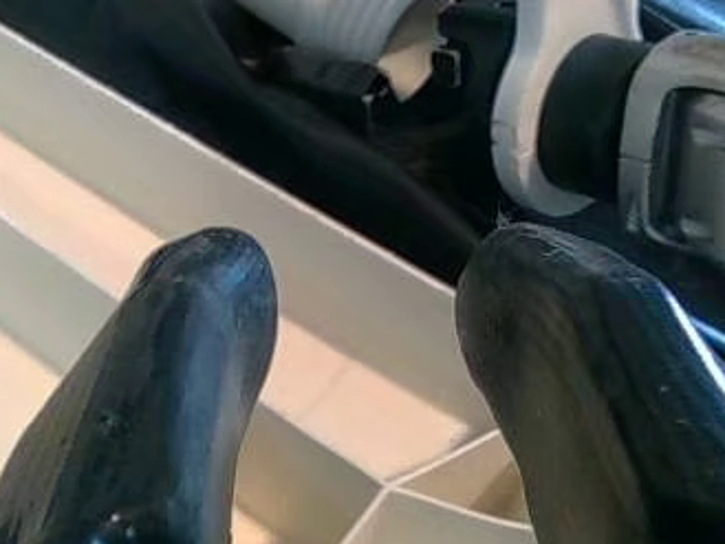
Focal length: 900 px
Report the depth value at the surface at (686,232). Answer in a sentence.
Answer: The camera's distance to the surface at (686,232) comes out to 0.250 metres.
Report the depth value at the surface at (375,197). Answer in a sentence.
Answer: The camera's distance to the surface at (375,197) comes out to 0.283 metres.
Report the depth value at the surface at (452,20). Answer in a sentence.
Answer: The camera's distance to the surface at (452,20) comes out to 0.292 metres.
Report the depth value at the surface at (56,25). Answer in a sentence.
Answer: The camera's distance to the surface at (56,25) comes out to 0.346 metres.
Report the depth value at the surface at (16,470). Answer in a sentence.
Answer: The camera's distance to the surface at (16,470) comes out to 0.068 metres.
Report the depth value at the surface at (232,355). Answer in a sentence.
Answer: The camera's distance to the surface at (232,355) comes out to 0.079 metres.
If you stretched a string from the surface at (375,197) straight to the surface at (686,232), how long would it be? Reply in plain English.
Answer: Straight-line distance, the surface at (375,197) to the surface at (686,232): 0.091 metres.
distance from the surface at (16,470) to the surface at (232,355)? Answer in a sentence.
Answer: The estimated distance from the surface at (232,355) to the surface at (16,470) is 0.020 metres.
